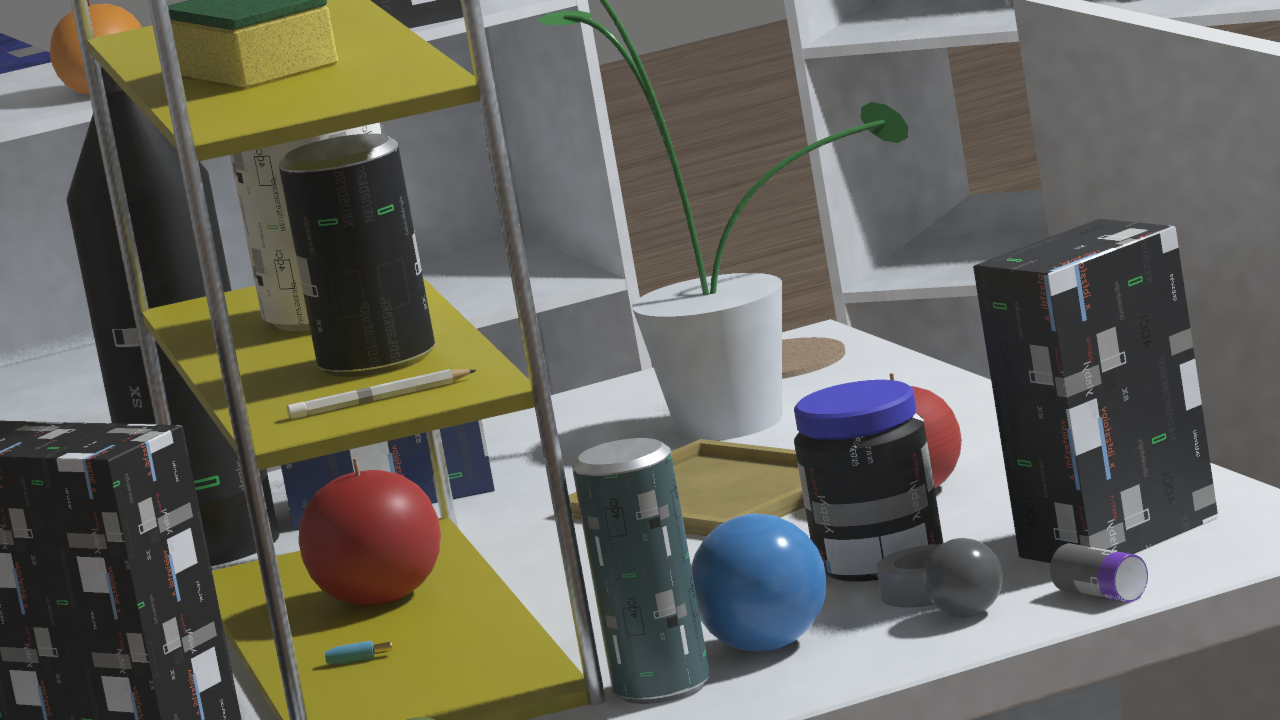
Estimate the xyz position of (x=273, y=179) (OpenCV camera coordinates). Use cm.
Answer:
(-20.7, -10.2, 282.3)

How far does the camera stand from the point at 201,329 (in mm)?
2901

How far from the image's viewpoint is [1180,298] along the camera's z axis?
108.95 inches

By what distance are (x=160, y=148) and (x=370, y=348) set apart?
0.352m

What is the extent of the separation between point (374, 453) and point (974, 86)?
4090mm

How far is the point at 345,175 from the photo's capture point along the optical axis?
2694mm

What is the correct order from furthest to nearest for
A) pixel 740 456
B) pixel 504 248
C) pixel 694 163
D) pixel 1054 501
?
1. pixel 694 163
2. pixel 504 248
3. pixel 740 456
4. pixel 1054 501

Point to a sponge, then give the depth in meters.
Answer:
(251, 40), 2.686 meters

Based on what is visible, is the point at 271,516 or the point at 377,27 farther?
the point at 271,516

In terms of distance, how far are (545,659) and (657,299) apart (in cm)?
47.6

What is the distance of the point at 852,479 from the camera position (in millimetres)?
2778

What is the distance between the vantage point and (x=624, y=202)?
6766mm

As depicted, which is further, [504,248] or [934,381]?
[504,248]

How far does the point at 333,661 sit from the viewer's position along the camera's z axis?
9.137 feet

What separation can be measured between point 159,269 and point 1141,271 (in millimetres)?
625

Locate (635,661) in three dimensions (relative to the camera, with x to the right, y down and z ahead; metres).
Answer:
(-0.002, 0.160, 2.645)

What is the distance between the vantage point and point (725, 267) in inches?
248.03

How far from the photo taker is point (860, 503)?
278.1 cm

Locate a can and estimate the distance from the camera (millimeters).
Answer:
[641, 570], 2630 millimeters
